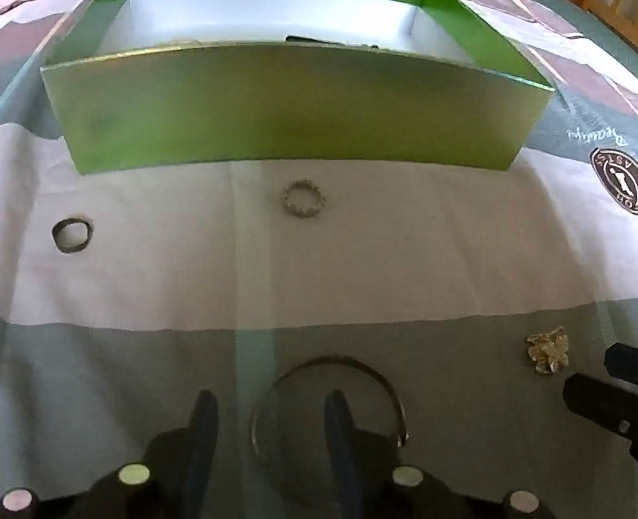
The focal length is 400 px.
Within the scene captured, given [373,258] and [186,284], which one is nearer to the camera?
[186,284]

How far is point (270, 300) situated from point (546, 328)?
0.476 feet

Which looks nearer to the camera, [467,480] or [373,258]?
[467,480]

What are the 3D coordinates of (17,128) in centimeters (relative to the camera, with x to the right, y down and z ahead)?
(-18.7, -9.1, 18.8)

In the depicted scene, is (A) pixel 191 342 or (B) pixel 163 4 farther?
(B) pixel 163 4

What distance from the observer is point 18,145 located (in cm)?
18.3

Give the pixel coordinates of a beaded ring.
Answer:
[304,198]

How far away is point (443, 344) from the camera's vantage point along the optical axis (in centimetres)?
16.8

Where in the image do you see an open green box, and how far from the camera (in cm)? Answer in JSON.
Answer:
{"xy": [290, 105], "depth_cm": 18.5}

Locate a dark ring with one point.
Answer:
[71,234]

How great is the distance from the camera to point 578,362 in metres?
0.175

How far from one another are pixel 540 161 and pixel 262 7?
26.7cm

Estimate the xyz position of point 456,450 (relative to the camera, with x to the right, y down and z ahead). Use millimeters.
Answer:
(59, 75, 141)

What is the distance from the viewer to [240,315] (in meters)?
0.159

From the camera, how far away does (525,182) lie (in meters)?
0.248

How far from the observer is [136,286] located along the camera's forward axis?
0.158 m

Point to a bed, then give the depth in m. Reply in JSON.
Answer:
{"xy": [142, 355], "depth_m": 0.141}

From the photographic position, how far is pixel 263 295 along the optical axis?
166mm

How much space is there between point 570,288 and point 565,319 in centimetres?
2.5

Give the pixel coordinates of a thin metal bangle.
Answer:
(390, 389)

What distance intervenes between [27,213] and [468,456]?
0.799 ft

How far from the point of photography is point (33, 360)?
128 millimetres
